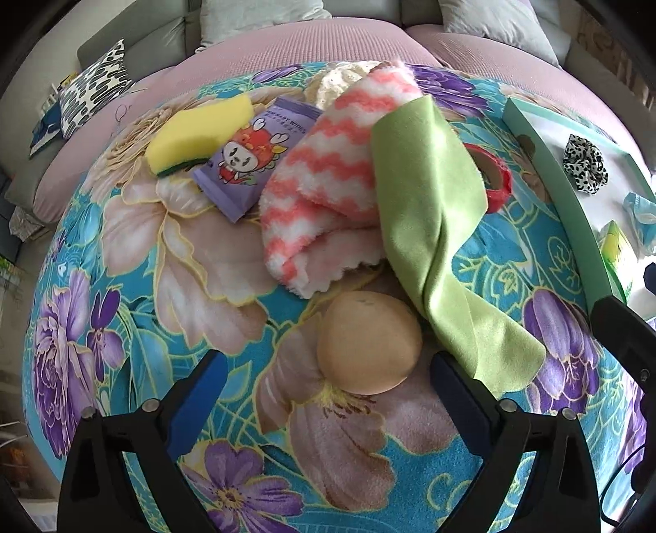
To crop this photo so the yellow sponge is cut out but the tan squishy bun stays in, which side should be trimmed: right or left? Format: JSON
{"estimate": "left"}
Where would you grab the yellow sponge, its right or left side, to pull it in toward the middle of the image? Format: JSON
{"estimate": "right"}
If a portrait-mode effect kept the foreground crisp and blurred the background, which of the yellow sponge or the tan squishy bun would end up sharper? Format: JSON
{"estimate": "the tan squishy bun"}
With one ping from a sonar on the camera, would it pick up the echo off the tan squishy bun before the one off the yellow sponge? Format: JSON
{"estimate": "yes"}
